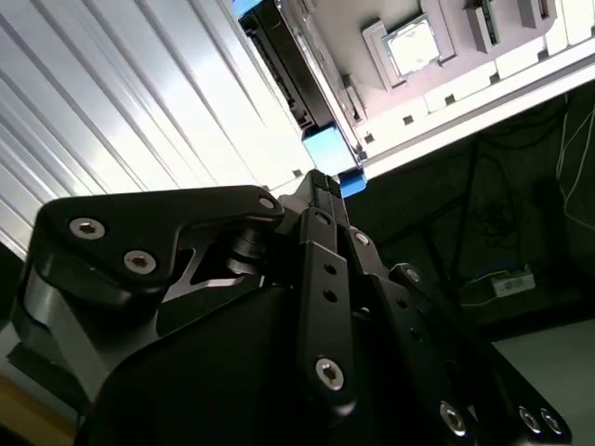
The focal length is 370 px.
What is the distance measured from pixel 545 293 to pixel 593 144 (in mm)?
630

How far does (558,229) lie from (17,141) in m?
1.591

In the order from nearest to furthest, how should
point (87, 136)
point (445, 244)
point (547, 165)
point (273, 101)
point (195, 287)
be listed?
point (195, 287), point (273, 101), point (87, 136), point (547, 165), point (445, 244)

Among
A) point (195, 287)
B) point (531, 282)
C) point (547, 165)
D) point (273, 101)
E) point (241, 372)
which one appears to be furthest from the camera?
point (531, 282)

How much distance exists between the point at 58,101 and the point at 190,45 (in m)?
0.149

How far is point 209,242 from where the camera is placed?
0.100 metres

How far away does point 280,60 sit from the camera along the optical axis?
7.16 inches

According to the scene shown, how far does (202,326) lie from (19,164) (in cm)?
44.1

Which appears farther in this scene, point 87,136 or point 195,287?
point 87,136

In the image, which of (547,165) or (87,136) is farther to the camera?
(547,165)

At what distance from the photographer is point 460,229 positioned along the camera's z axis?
4.331ft

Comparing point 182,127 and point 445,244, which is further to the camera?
point 445,244

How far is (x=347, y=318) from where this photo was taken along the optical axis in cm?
8.1

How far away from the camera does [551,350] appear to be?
5.096 feet

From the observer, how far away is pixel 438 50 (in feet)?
0.972

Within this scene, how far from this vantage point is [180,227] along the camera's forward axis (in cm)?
8.7

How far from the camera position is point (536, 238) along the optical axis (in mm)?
1364

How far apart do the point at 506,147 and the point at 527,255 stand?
1.554ft

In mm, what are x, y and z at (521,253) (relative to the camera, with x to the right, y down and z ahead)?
(862, 122, 1399)

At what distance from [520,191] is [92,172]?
1.333 meters

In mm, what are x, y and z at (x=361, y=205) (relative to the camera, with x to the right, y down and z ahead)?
(235, -56, 1335)

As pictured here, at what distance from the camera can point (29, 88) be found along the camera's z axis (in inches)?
13.86

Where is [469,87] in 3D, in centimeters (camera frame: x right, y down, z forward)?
(15.5, -12.0, 32.7)
